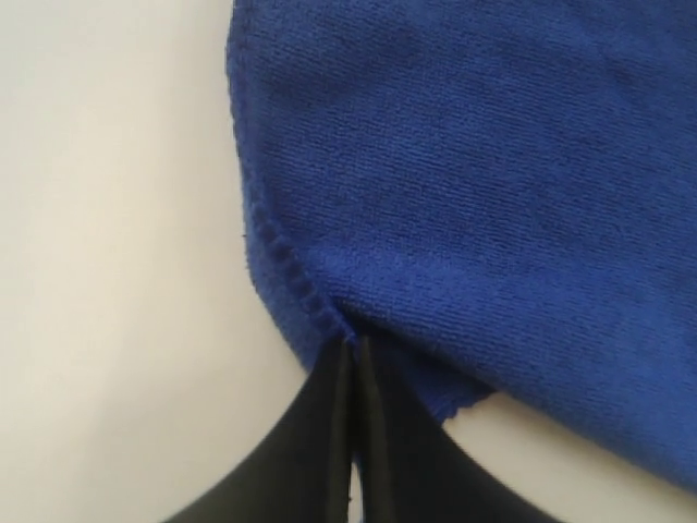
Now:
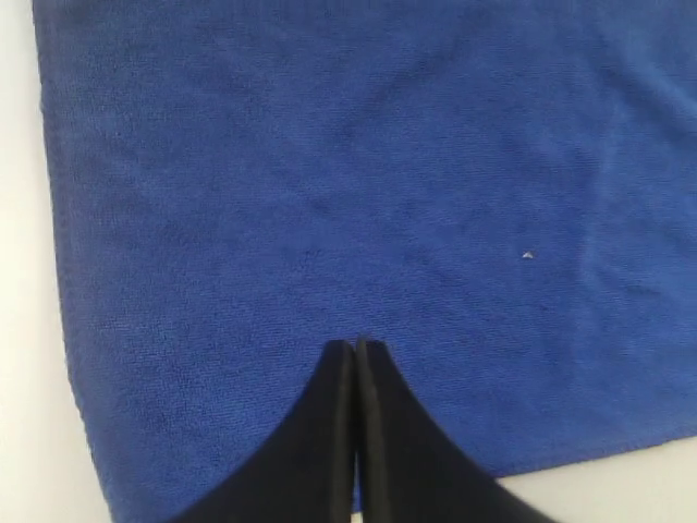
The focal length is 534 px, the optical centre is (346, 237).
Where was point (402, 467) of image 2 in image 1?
on the gripper
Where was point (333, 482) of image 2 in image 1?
on the gripper
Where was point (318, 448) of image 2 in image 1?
on the gripper
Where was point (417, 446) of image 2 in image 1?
on the gripper
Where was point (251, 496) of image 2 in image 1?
on the gripper
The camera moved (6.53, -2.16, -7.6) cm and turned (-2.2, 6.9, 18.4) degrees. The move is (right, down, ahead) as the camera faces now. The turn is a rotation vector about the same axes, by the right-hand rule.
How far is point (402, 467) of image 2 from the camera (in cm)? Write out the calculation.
Match in image 1: it moves with the camera, so can't triangulate
Depth ≈ 7.0 cm
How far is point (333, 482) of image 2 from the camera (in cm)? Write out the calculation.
Match in image 1: it moves with the camera, so can't triangulate
Depth ≈ 6.7 cm
